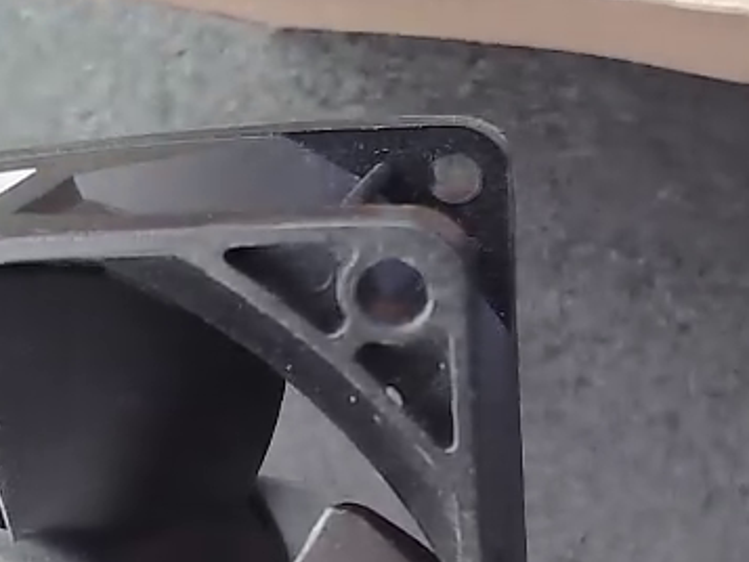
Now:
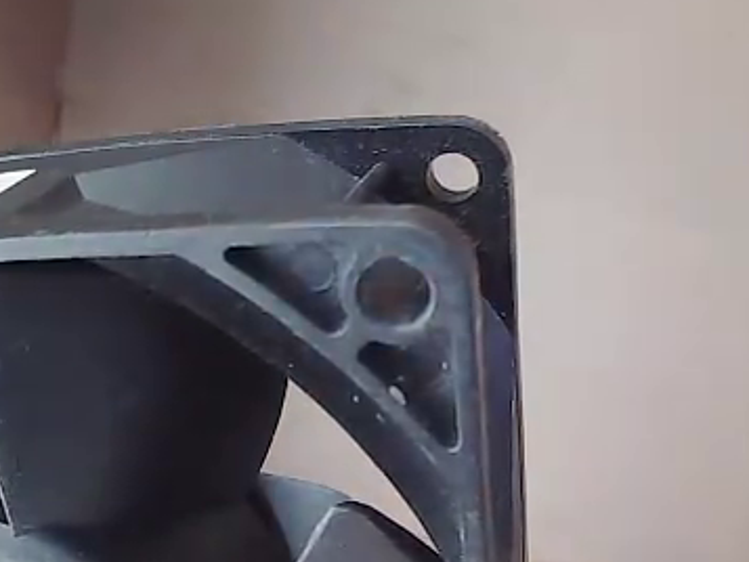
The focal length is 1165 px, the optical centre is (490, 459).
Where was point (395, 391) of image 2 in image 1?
moved
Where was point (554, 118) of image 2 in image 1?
out of view
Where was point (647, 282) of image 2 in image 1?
out of view
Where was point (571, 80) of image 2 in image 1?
out of view
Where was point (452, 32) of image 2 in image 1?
out of view
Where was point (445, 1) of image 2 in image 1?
out of view
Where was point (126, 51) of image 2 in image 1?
out of view
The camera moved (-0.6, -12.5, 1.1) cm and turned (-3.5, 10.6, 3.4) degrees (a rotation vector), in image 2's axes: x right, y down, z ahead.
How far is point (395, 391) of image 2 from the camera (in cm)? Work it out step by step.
Match in image 1: it moved, so can't triangulate
Depth by eye ≈ 10.0 cm
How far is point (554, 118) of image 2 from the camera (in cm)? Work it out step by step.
Match in image 1: out of view, so can't triangulate
Depth by eye ≈ 21.1 cm
